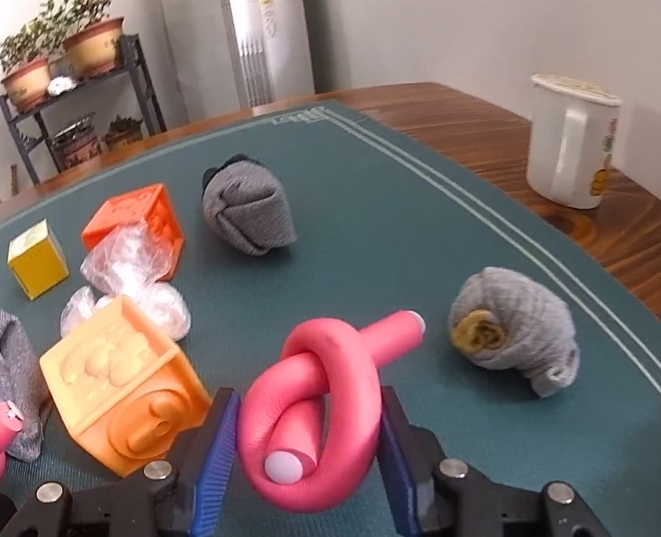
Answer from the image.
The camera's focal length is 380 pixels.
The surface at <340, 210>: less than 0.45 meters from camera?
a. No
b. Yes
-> b.
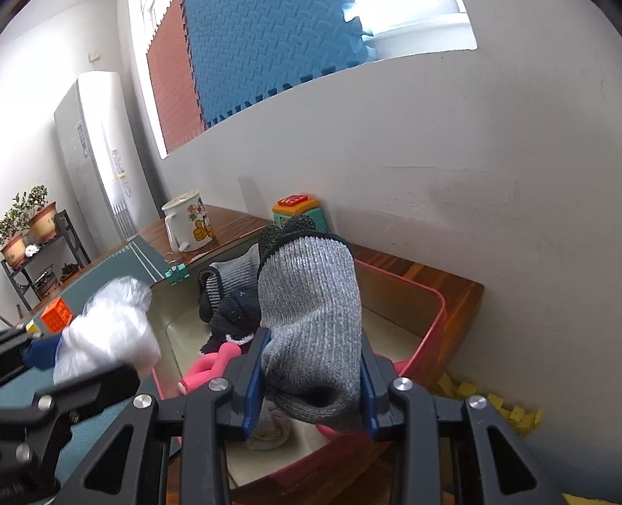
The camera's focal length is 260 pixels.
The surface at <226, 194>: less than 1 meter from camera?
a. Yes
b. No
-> a.
